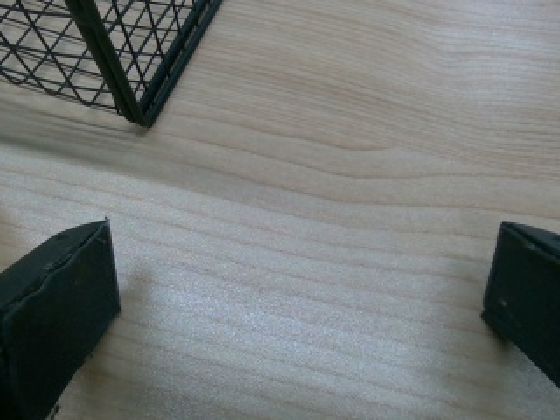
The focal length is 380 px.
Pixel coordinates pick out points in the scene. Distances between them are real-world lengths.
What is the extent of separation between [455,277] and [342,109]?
6.1 centimetres

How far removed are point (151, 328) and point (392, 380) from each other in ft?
0.19

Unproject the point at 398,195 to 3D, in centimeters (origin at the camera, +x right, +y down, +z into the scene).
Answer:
(3.4, -0.4, 11.0)

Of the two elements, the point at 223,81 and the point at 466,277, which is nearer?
the point at 466,277

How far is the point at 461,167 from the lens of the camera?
11.5 cm

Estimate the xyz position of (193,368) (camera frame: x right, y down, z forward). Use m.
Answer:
(-0.020, 0.037, 0.088)

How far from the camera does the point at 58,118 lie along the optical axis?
12.1 centimetres

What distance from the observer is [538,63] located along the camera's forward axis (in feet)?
0.45

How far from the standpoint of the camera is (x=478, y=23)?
5.70 inches

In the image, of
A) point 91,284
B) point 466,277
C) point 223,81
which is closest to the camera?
point 91,284

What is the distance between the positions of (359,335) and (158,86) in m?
0.10

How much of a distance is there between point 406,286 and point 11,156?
12.2 centimetres

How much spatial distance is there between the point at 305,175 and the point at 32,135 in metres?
0.09

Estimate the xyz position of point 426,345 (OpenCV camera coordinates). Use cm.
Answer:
(3.5, 3.3, 9.2)

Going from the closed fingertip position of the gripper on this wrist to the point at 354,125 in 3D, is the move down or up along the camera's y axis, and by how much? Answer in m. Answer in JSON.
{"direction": "up", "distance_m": 0.033}

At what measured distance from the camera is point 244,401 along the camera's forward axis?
86mm

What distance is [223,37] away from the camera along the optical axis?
0.14 m

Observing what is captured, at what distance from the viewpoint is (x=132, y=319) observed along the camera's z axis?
9.3 cm

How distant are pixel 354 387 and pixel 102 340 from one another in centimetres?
6.1

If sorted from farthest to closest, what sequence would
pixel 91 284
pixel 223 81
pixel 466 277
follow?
pixel 223 81 → pixel 466 277 → pixel 91 284

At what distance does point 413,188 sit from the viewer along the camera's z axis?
0.367 feet

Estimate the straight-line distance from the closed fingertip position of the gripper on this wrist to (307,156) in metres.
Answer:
0.02

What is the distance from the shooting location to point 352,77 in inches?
5.16

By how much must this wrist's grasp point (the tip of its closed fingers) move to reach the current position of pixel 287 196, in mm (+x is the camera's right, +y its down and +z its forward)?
(-3, -10, -3)

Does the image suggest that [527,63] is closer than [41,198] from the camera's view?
No

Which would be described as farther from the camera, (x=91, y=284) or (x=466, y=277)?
(x=466, y=277)

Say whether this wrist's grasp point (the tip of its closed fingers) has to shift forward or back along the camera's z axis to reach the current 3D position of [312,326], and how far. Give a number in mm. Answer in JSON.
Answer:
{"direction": "back", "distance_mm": 19}
